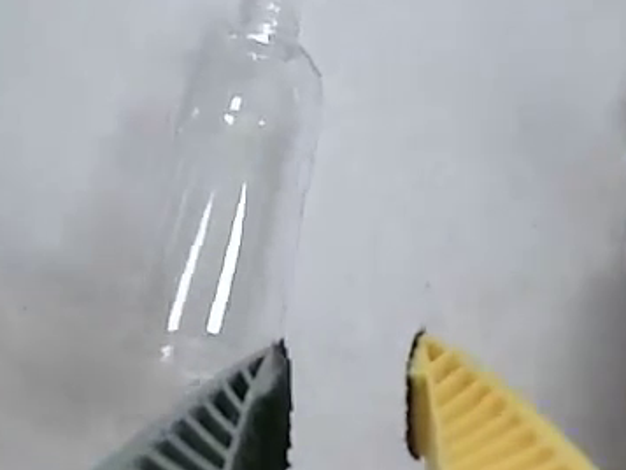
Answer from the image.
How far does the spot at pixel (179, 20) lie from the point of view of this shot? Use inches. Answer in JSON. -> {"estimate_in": 10.6}
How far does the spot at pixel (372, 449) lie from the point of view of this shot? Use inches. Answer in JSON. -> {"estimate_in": 8.4}
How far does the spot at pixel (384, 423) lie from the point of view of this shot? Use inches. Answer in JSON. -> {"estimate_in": 8.5}
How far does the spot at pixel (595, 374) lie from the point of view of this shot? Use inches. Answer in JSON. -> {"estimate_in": 9.0}
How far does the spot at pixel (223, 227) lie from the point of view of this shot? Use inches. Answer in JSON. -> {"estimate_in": 9.3}
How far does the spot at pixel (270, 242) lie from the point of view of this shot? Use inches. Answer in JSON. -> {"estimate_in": 9.3}
